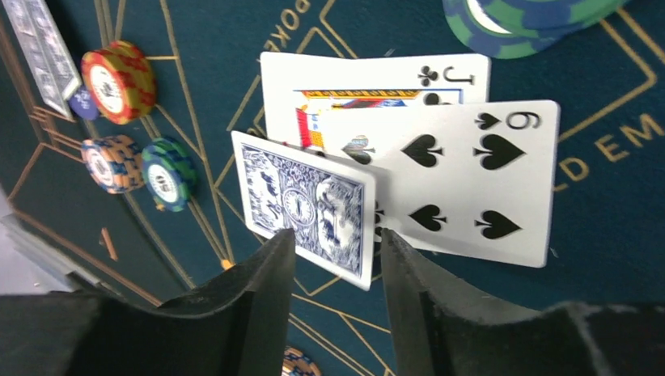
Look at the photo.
Which sits closer to the camera, point 212,305 or the face-down card located at 302,197, in this frame? Point 212,305.
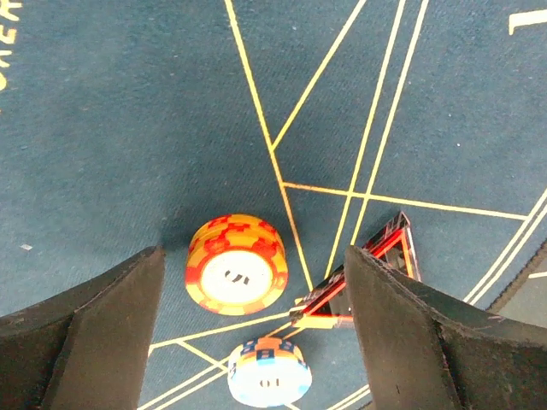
Which sits closer to the camera, point 82,218 or the white-and-blue chip located at 268,371, in this frame? Point 82,218.
